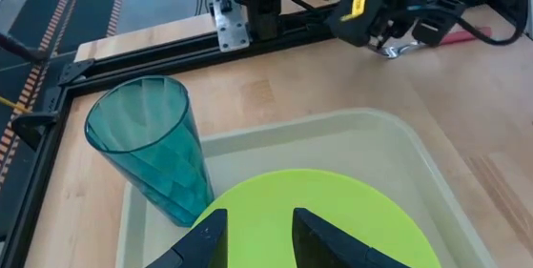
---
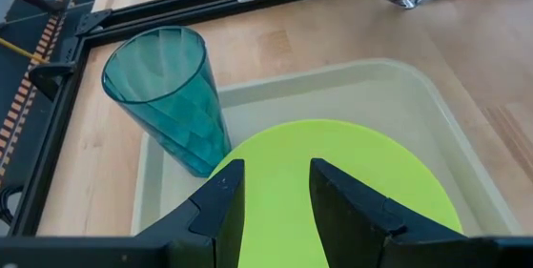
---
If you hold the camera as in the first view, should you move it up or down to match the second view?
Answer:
down
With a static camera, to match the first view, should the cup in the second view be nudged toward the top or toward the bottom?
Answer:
toward the bottom
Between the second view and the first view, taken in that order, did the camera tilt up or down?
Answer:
up
